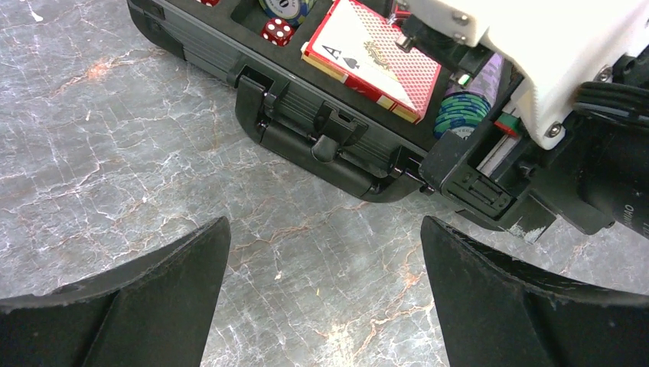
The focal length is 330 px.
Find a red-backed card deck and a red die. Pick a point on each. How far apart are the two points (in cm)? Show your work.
Red-backed card deck: at (352, 50), depth ≈ 22.1 cm
Red die: at (278, 32), depth ≈ 22.3 cm
Gap in the image plane ≈ 5.2 cm
Depth gap = 22.3 − 22.1 = 0.2 cm
Total distance = √(gap in the image plane² + depth gap²) = √(5.2² + 0.2²) = 5.2 cm
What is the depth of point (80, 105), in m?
0.230
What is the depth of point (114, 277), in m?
0.083
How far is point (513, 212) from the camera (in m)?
0.152
